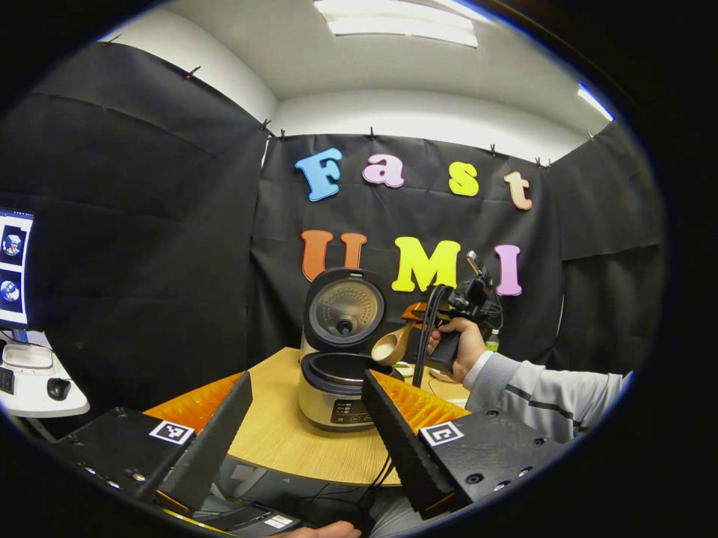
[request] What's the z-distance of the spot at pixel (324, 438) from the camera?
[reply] 37.0cm
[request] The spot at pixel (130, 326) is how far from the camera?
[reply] 52.6cm
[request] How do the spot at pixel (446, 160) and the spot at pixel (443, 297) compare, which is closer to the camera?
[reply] the spot at pixel (443, 297)
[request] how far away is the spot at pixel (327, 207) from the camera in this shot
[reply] 116.0cm
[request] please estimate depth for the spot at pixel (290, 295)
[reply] 107.2cm
